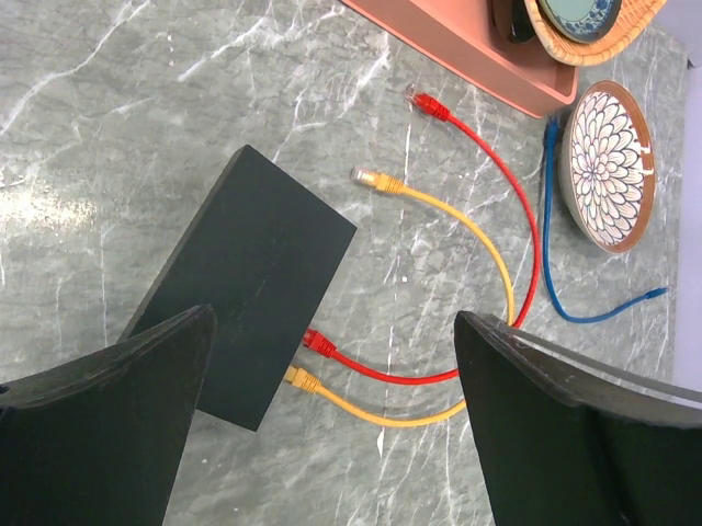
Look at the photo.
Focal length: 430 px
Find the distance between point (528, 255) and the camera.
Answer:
18.7 inches
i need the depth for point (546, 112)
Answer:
18.6 inches
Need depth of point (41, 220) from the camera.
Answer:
9.2 inches
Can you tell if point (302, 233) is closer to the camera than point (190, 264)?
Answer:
No
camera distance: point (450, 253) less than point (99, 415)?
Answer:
No
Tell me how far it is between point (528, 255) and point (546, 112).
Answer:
6.3 inches
